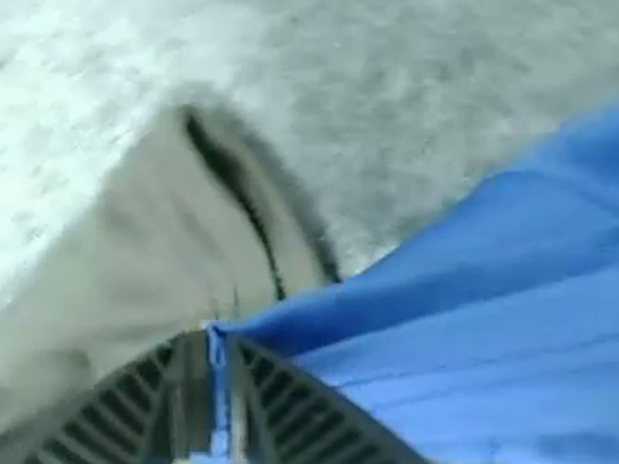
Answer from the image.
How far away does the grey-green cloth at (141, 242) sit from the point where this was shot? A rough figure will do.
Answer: Roughly 19 cm.
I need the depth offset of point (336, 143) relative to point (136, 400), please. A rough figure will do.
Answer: Roughly 8 cm.
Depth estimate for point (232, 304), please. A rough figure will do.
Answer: Roughly 19 cm.
